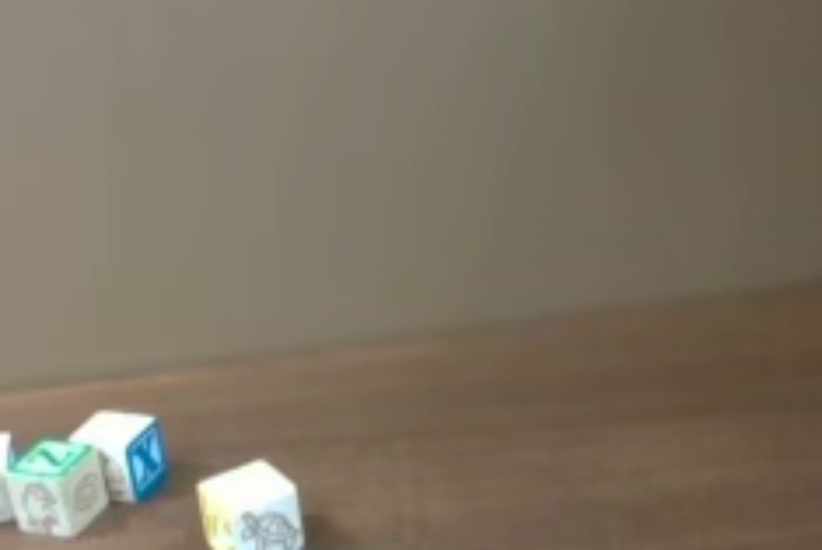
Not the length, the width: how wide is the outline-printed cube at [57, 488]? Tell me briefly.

Roughly 40 millimetres.

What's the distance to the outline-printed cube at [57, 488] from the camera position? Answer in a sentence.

It's roughly 482 millimetres from the lens.

